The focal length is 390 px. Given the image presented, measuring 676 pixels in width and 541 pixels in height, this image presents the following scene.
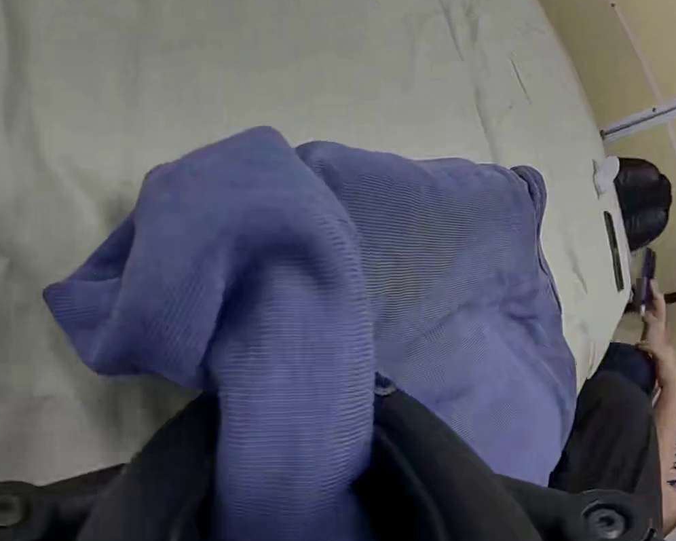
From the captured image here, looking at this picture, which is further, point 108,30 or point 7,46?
point 108,30

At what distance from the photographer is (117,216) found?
0.089 m

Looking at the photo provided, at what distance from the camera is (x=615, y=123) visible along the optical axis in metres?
1.138

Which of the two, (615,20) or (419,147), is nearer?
(419,147)

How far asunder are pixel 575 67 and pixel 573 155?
3.569 ft

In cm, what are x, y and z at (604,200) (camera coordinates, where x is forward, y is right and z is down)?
(66.8, 55.0, -11.7)

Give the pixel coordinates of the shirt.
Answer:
(439, 271)

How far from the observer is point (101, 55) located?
0.086 meters

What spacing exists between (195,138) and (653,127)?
1587 millimetres

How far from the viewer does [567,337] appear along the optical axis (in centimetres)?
32.3

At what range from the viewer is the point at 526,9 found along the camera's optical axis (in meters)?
0.575

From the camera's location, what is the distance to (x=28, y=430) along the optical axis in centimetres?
6.8

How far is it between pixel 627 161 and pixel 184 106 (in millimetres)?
1353

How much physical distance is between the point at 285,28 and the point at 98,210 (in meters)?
0.108

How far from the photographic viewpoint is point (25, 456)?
0.216 feet

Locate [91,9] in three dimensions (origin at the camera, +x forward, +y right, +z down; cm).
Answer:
(8.2, -7.6, -7.6)

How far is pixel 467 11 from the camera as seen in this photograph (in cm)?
30.4
